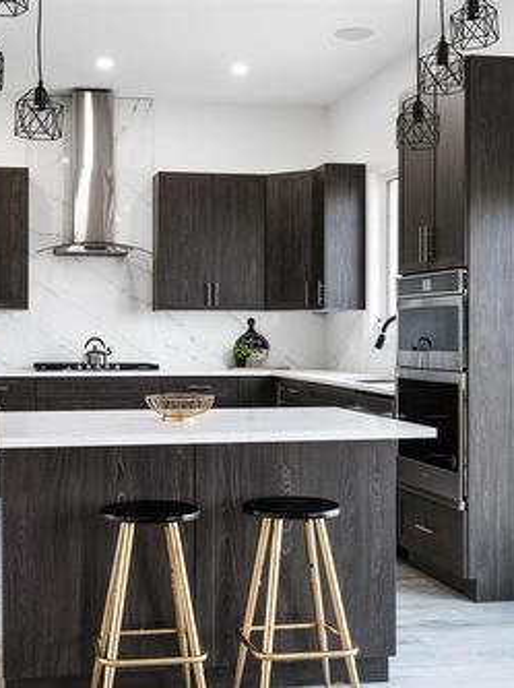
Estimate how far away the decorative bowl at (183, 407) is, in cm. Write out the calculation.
Edges: (144, 401), (214, 401)
Real size ~ 23.6 cm
Apparent size = 214 - 144 = 70 px
Focal length ~ 950 px
Distance = focal length * real size / apparent size = 950 * 23.6 / 70 = 320.3 cm
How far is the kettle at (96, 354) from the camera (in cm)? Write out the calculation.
Edges: (96, 336), (96, 369)
Real size ~ 24.6 cm
Apparent size = 369 - 336 = 33 px
Distance = focal length * real size / apparent size = 950 * 24.6 / 33 = 708.2 cm
